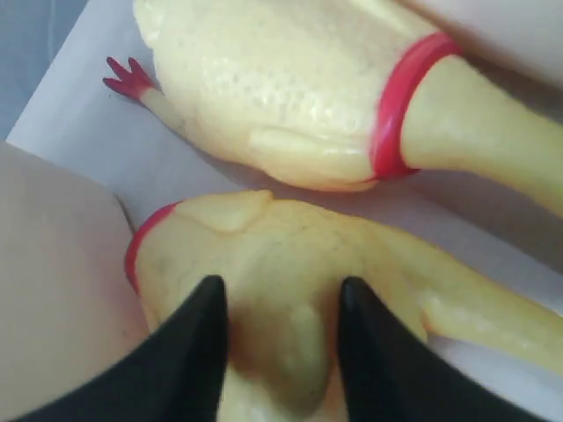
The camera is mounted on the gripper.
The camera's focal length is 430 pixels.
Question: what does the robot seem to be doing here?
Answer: picking up a rubber chicken

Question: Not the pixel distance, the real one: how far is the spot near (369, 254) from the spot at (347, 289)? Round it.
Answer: 2 cm

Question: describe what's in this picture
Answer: two yellow rubber chickens with red bands lie on a pale surface, with blurry dark gripper fingers in front of the lower one.

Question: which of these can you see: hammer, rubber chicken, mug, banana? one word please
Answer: chickens

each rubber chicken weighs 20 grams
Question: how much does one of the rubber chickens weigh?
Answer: 20 grams

